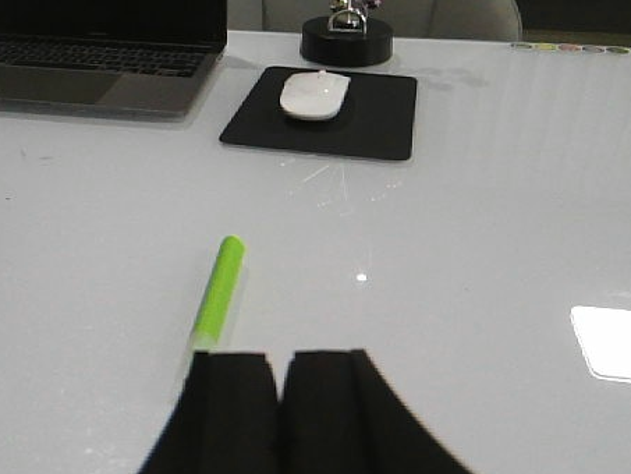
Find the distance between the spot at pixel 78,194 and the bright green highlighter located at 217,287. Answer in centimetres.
17.2 cm
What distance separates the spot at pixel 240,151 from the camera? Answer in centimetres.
56.7 cm
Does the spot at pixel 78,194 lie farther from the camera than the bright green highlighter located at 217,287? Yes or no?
Yes
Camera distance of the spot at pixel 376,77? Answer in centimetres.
73.2 cm
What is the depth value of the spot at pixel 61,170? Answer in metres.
0.524 m
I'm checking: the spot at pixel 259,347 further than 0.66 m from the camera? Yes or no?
No
